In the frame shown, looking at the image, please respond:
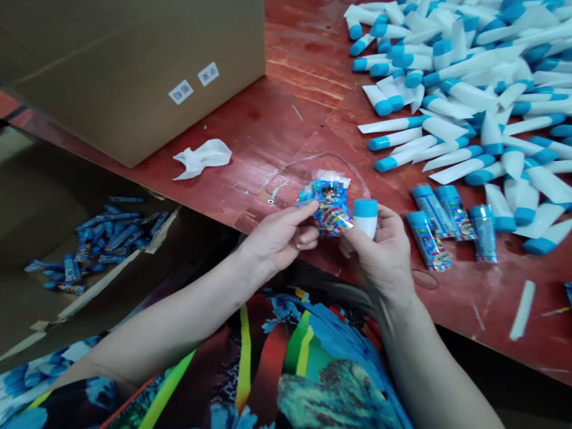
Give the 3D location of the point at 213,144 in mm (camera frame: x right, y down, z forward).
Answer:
(-131, -167, 396)

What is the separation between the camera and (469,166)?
1.338 feet

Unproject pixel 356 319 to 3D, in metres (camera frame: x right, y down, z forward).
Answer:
(0.115, 0.228, 0.415)

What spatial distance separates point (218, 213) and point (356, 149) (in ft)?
0.959

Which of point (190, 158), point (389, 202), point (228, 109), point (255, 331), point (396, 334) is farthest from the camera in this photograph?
point (228, 109)

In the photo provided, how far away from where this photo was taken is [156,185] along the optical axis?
0.388 metres

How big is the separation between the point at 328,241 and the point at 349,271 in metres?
0.064

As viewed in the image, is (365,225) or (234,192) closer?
(365,225)

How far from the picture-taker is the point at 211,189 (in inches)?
15.34

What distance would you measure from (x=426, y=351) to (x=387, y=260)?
5.00 inches

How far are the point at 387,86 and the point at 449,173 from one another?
26.4 cm

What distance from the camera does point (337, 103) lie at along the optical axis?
458 millimetres

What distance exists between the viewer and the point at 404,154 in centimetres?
40.7

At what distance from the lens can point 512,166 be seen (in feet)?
1.272

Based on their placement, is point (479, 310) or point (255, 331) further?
point (479, 310)

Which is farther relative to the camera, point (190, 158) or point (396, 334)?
point (190, 158)

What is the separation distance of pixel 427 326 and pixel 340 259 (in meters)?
0.132

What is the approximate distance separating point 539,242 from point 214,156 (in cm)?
52.8

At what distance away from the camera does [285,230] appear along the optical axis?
0.283m

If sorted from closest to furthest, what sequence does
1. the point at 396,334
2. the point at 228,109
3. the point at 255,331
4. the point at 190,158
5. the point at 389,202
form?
the point at 396,334
the point at 255,331
the point at 190,158
the point at 389,202
the point at 228,109

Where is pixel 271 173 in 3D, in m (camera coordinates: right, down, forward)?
(-0.027, -0.098, 0.403)

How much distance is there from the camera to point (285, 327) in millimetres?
308

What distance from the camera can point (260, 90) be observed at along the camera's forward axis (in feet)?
1.505
